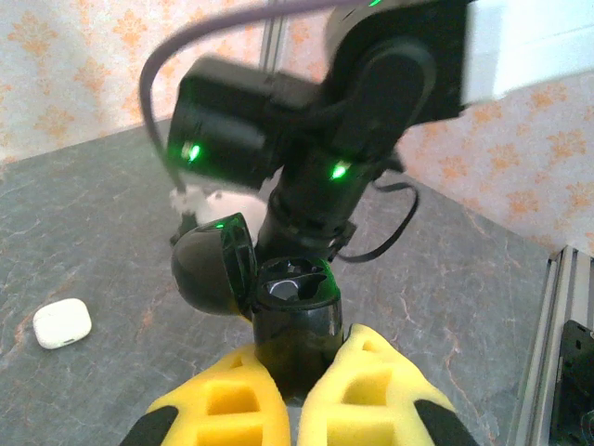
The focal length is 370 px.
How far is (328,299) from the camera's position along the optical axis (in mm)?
79

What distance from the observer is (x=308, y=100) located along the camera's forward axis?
200mm

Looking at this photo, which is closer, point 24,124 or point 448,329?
point 448,329

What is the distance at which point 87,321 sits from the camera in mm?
353

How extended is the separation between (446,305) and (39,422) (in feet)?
1.51

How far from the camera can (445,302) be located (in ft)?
1.62

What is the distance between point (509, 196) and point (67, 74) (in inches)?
30.84

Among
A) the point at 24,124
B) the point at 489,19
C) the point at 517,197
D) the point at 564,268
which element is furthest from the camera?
the point at 517,197

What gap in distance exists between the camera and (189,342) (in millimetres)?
375

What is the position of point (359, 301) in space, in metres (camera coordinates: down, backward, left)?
(0.099, -0.464, -0.085)

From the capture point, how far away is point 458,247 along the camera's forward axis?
0.59 metres

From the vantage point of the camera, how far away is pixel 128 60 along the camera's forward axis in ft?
1.97

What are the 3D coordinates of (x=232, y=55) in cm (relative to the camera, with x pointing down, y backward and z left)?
(-36.3, -78.3, 12.9)

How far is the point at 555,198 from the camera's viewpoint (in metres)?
0.65

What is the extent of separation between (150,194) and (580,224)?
2.393 feet

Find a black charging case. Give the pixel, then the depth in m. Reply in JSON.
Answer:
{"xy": [297, 311], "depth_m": 0.075}

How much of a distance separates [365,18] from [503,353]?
0.45m

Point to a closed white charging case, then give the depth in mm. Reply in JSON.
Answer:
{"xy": [62, 323], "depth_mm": 340}

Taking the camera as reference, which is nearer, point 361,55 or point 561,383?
point 361,55
